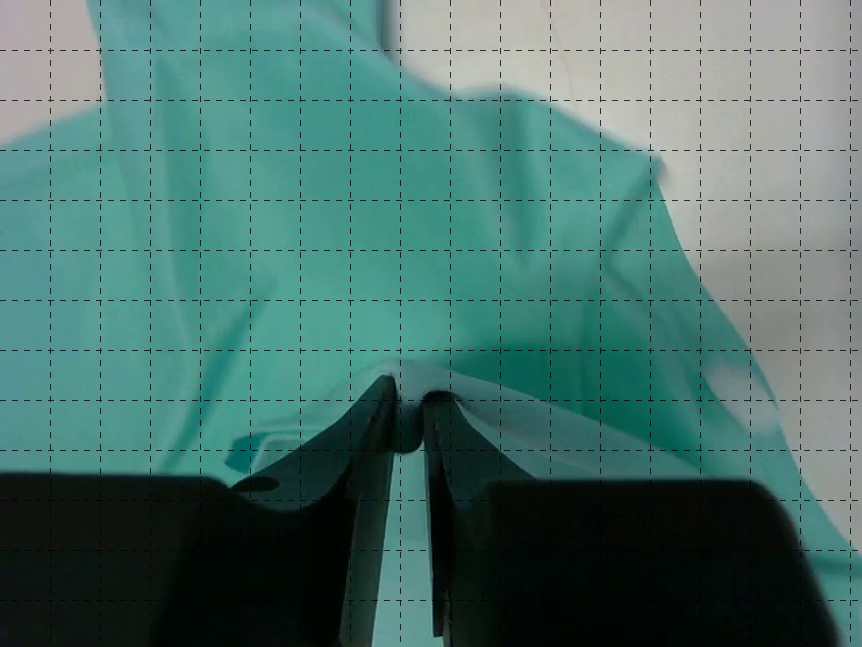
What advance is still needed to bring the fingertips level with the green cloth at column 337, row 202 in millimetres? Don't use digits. one hundred nineteen millimetres
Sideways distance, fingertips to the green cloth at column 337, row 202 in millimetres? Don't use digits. thirty-eight millimetres to the left
